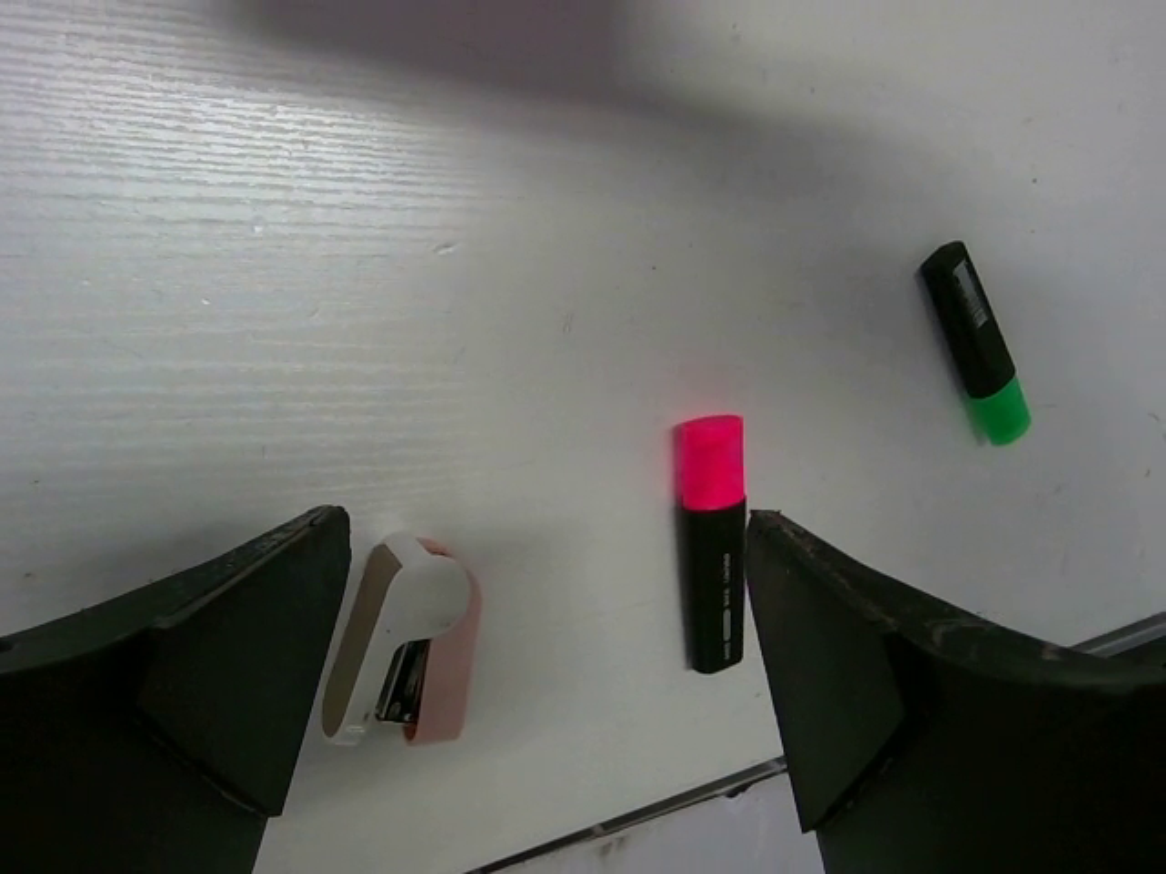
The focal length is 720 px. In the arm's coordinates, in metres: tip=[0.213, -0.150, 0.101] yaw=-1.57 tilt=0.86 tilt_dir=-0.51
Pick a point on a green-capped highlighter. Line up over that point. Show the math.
Green-capped highlighter: at (975, 343)
Spot straight below the gripper: (412, 456)
Error right in the image ≈ 0.260 m
Error up in the image ≈ 0.034 m
Image right, in the arm's axes = (cos(yaw), sin(yaw)) = (cos(-1.57), sin(-1.57)) = (0.001, -1.000)
Image up, in the arm's axes = (-sin(yaw), cos(yaw)) = (1.000, 0.001)
Move = error right × image right + error up × image up = 0.260 × (0.001, -1.000) + 0.034 × (1.000, 0.001) = (0.034, -0.260) m
Goal = tip + move = (0.213, -0.150) + (0.034, -0.260) = (0.247, -0.410) m
Distance to move = √(0.034² + (-0.260)²) = 0.262 m
Already lined up (within 0.02 m)? 0.262 ≥ 0.02, so no
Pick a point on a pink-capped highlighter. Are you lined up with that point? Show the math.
Pink-capped highlighter: at (709, 565)
Spot straight below the gripper: (412, 456)
Error right in the image ≈ 0.112 m
Error up in the image ≈ -0.051 m
Image right, in the arm's axes = (cos(yaw), sin(yaw)) = (cos(-1.57), sin(-1.57)) = (0.001, -1.000)
Image up, in the arm's axes = (-sin(yaw), cos(yaw)) = (1.000, 0.001)
Move = error right × image right + error up × image up = 0.112 × (0.001, -1.000) + (-0.051) × (1.000, 0.001) = (-0.051, -0.112) m
Goal = tip + move = (0.213, -0.150) + (-0.051, -0.112) = (0.162, -0.262) m
Distance to move = √((-0.051)² + (-0.112)²) = 0.123 m
Lined up (within 0.02 m)? 0.123 ≥ 0.02, so no
